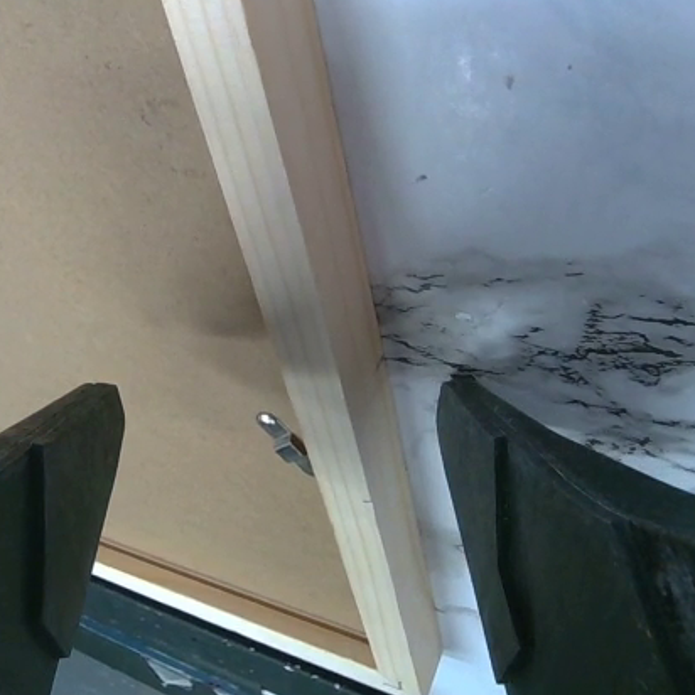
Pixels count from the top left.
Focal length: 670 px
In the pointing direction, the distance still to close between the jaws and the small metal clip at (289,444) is 9 millimetres.
